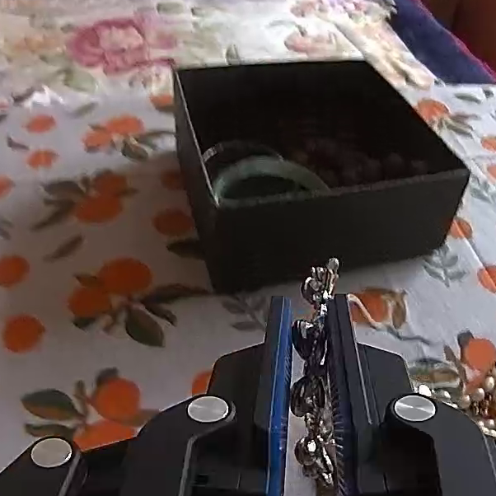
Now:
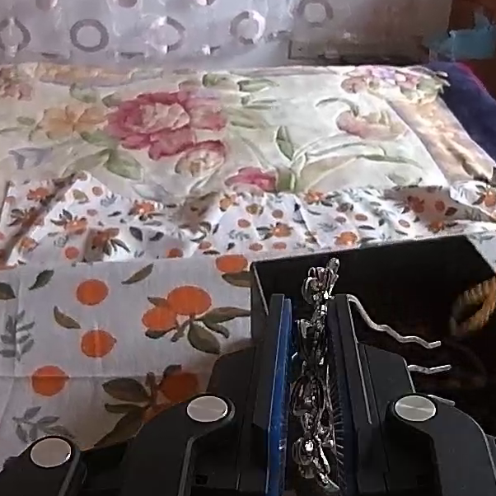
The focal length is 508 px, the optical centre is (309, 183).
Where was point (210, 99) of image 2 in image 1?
[163, 23]
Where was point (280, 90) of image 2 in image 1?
[231, 14]
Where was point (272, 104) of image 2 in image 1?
[222, 26]
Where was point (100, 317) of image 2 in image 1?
[47, 141]
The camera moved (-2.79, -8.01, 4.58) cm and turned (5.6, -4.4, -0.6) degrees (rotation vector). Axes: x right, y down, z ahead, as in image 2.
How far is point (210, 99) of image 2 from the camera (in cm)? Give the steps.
Match in image 1: (163, 23)
Lens distortion: too large to triangulate
Depth ≈ 117.9 cm
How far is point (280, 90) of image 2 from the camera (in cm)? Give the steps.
Match in image 1: (231, 14)
Lens distortion: too large to triangulate
Depth ≈ 125.8 cm
